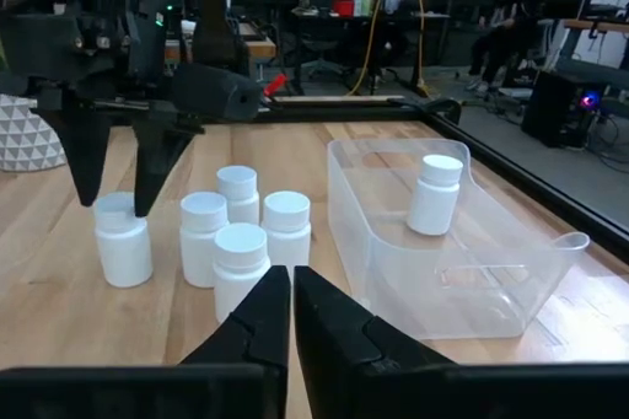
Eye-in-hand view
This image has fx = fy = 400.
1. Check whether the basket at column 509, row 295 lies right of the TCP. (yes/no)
Yes
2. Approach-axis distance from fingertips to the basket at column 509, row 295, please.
13.1 centimeters
